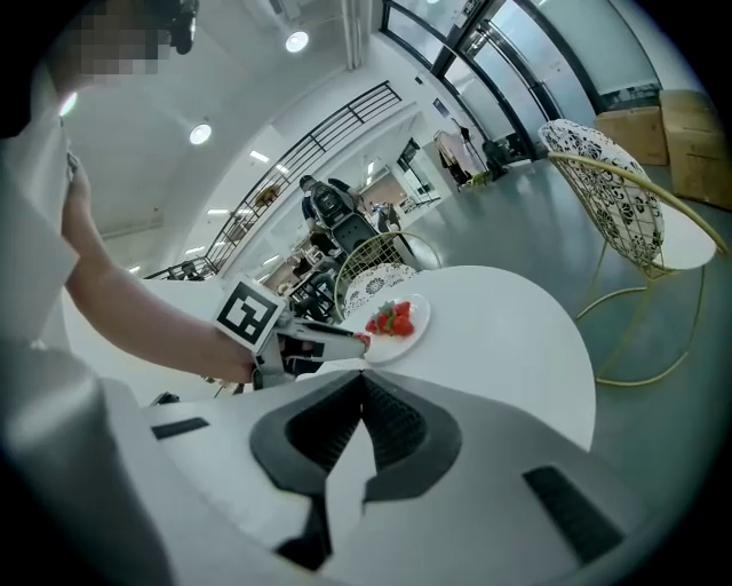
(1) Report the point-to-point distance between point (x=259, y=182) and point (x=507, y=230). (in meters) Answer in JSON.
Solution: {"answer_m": 5.66}
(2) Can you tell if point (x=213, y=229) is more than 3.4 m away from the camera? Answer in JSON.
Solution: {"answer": true}
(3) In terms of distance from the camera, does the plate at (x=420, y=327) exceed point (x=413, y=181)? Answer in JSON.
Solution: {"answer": false}
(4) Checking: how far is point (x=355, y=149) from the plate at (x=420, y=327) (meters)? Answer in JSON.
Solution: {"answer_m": 4.91}
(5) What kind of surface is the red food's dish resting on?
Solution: It is resting on a white tabletop with a rounded edge.
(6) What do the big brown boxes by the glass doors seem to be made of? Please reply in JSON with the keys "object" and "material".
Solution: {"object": "big brown boxes", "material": "cardboard"}
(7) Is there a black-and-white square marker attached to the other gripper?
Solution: Yes, there is.
